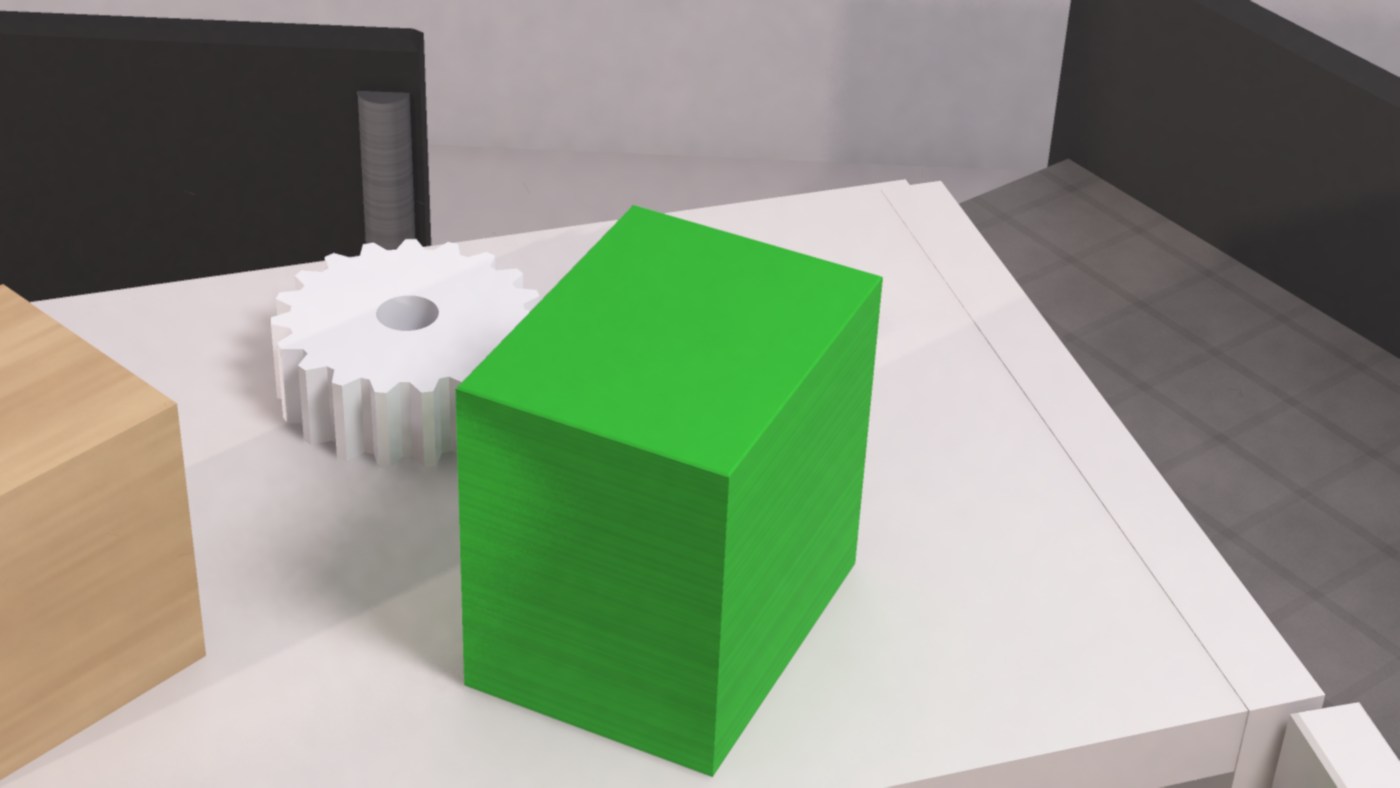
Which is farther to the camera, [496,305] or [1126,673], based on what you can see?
[496,305]

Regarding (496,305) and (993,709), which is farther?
(496,305)

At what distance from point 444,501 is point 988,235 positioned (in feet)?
1.986

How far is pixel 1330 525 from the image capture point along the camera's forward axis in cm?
90.3

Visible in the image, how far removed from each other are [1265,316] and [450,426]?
1.952 ft

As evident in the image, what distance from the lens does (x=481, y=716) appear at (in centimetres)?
43.5

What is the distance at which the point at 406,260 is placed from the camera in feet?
1.702

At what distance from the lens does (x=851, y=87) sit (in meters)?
2.795

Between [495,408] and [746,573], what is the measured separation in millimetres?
51

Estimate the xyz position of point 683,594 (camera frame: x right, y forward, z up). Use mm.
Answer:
(-3, 404, -33)

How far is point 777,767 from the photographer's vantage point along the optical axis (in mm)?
428

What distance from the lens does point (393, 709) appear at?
0.436 metres

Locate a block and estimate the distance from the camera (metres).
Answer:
(664, 482), 0.392 metres

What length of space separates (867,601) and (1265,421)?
20.71 inches

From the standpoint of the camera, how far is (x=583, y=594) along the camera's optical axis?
1.359 feet

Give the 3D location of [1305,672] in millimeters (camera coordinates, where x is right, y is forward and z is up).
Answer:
(113, 452, -52)

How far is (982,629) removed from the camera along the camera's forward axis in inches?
18.07

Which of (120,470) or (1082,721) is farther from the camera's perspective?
(1082,721)
